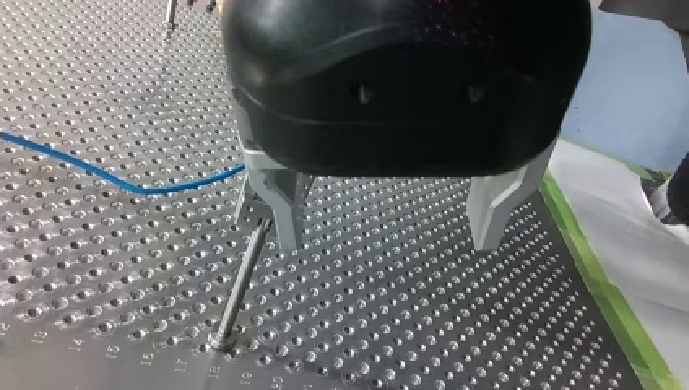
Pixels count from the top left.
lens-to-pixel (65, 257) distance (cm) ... 33.3
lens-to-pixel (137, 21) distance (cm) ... 65.1
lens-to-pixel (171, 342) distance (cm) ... 31.2
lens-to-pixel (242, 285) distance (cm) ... 29.6
